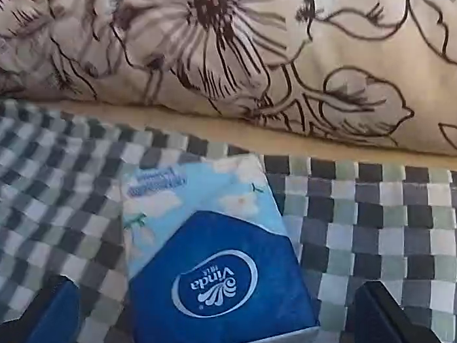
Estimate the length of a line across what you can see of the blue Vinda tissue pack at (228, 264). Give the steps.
Physical size ~ 4.9 cm
Edge pixels: (130, 279), (295, 255)
Apparent size = sqrt((295 - 130)**2 + (279 - 255)**2) = 167 px
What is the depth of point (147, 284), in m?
0.11
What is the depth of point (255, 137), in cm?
17.3
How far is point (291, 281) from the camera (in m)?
0.11
